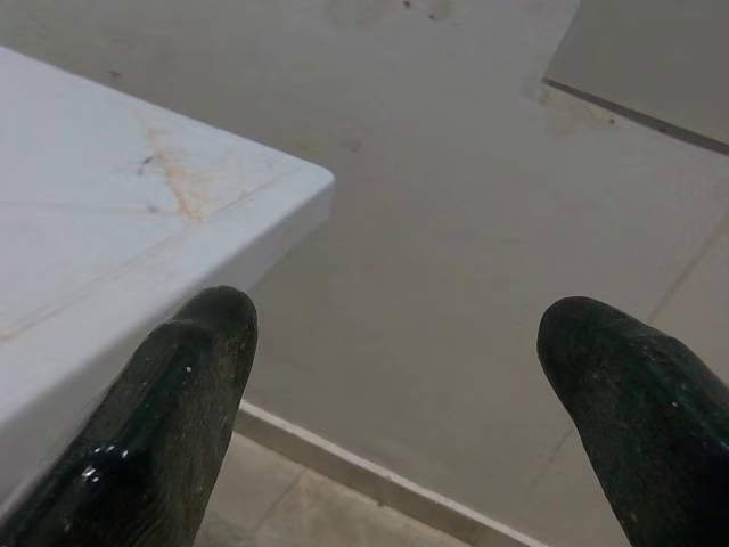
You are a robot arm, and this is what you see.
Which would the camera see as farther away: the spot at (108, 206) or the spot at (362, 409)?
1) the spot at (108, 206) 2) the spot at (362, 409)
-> 2) the spot at (362, 409)
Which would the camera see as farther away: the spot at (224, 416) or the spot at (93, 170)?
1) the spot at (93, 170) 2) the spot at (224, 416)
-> 1) the spot at (93, 170)
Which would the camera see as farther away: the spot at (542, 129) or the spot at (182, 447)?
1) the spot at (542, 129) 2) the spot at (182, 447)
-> 1) the spot at (542, 129)
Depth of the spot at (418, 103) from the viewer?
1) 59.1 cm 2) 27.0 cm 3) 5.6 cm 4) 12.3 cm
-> 1) 59.1 cm
